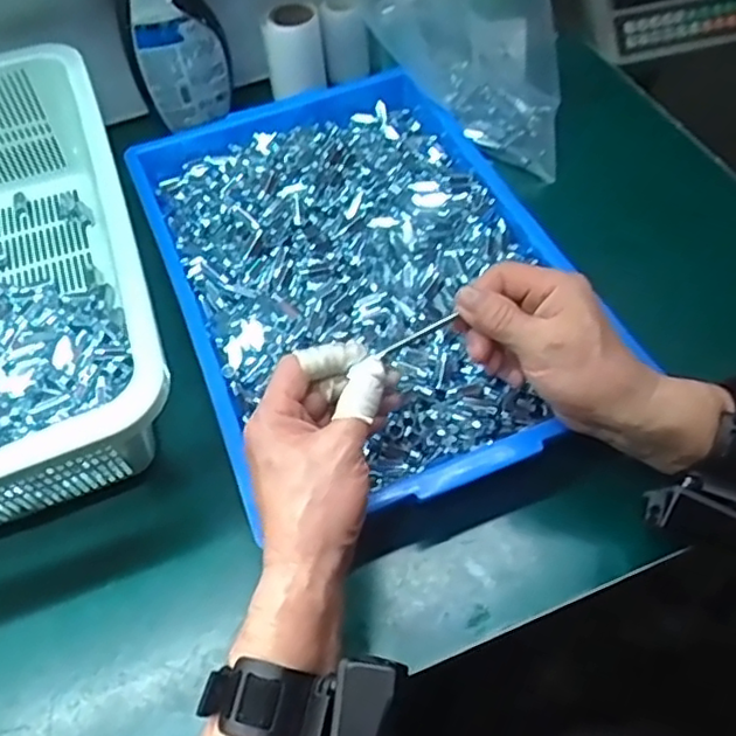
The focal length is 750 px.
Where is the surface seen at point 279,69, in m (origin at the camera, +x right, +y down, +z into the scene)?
(-0.090, -0.306, 0.768)

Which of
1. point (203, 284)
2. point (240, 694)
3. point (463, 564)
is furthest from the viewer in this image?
point (203, 284)

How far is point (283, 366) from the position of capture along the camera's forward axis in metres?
0.442

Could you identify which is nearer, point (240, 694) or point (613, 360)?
point (240, 694)

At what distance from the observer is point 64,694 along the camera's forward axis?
45.7 cm

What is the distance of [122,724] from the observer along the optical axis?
44.5 centimetres

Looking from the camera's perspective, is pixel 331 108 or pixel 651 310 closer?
pixel 331 108

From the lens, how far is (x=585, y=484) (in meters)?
0.509

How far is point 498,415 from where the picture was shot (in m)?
0.528

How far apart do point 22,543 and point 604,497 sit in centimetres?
39.9

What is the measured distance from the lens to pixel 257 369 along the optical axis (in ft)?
1.887

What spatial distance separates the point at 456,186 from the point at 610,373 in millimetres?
256

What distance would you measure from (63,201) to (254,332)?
268 mm

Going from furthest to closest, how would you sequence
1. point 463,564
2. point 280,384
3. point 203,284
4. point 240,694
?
point 203,284, point 463,564, point 280,384, point 240,694

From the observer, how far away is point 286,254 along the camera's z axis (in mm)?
590

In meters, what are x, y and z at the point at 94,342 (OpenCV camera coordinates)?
(-0.212, -0.019, 0.580)

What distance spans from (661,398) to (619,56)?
89.2 cm

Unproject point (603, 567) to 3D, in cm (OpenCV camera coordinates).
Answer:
(15.3, 13.0, 48.8)

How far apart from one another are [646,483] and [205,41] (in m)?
0.549

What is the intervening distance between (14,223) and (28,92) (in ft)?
0.385

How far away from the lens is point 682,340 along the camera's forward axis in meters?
0.912

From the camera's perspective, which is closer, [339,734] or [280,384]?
[339,734]

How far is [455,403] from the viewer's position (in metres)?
0.535
